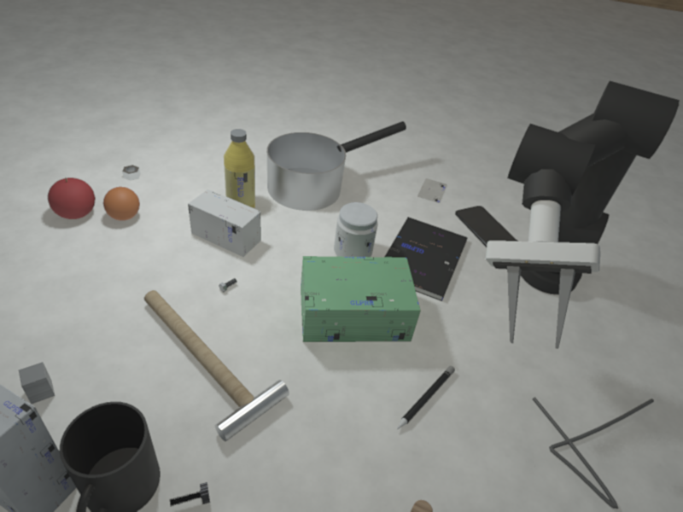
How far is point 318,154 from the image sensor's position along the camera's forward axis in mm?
1183

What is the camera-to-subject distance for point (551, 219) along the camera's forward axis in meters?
0.74

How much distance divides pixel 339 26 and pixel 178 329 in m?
1.57

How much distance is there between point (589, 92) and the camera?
5.758 ft

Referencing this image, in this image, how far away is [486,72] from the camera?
179.5cm

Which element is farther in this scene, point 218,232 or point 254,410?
point 218,232

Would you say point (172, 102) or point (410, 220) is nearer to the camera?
point (410, 220)

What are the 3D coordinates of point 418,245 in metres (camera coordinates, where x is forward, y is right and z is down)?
(1.031, 0.156, -0.022)

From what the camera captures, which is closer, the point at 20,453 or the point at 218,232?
the point at 20,453

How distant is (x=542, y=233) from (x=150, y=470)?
604mm

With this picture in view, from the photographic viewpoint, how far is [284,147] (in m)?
1.16

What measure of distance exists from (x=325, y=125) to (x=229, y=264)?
591 mm

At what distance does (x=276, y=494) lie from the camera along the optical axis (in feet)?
2.14

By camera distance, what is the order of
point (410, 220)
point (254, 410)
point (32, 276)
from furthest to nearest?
point (410, 220) > point (32, 276) > point (254, 410)

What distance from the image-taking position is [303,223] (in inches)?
41.91

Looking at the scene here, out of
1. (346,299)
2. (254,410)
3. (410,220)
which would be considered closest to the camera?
(254,410)

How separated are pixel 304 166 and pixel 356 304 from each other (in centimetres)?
51.1

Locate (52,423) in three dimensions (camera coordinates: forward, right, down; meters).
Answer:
(0.690, -0.390, 0.226)

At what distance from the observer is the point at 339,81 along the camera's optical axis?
1607mm

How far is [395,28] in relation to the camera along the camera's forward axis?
2.04 m

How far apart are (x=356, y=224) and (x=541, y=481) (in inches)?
19.57

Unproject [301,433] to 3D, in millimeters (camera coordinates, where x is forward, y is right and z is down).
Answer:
(717, -56, 250)

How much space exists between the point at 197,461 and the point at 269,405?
117 mm
